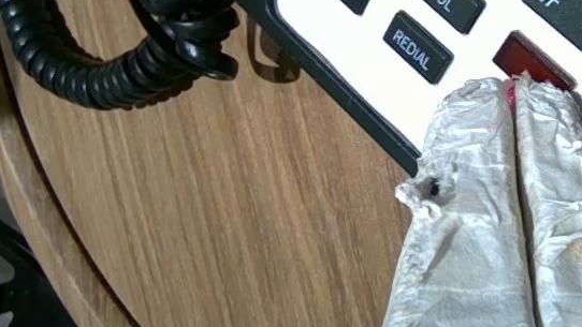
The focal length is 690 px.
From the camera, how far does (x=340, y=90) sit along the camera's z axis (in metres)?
0.150

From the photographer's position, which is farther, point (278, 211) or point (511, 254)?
point (278, 211)

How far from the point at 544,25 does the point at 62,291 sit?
22.0cm

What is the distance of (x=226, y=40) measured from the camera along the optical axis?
0.211 meters

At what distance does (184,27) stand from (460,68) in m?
0.073

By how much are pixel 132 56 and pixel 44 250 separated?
0.337 ft

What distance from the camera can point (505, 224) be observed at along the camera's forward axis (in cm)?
8.6

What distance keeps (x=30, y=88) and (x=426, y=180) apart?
221 millimetres

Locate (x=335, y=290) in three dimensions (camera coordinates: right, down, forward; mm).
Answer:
(14, 37, 202)

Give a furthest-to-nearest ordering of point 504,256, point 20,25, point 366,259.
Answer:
point 20,25, point 366,259, point 504,256

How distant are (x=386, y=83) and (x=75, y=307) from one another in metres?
0.179

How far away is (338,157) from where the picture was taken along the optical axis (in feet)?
0.633

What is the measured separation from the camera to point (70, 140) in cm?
27.2

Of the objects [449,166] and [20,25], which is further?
[20,25]

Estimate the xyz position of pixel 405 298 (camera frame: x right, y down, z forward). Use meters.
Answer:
(0.014, 0.016, 0.081)

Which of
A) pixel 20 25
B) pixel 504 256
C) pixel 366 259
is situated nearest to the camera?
pixel 504 256

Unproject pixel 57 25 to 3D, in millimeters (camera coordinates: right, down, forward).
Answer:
(-77, -48, 257)

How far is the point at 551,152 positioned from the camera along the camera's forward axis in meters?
0.096

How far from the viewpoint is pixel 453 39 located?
126mm

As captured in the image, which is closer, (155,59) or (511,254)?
(511,254)

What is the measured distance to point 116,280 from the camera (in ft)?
0.879

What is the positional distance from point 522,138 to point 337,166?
9.6 centimetres

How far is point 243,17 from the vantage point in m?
0.205
